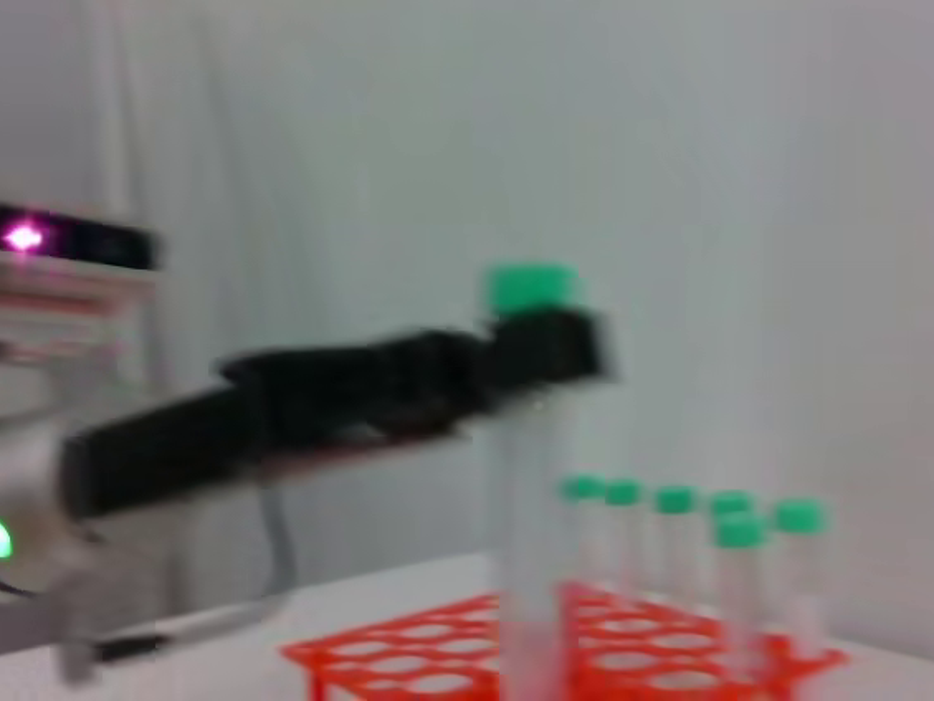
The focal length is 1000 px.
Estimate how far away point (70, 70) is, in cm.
174.9
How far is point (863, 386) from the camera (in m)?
0.603
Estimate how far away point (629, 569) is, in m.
0.537
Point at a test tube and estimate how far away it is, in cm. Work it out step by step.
Location: (800, 519)
Endpoints: (801, 498), (801, 658)
Size in the image = 658 - 498 = 160 px
Real size ~ 7.0 cm
Depth = focal length * real size / size in the image = 1000 * 7.0 / 160 = 43.8 cm
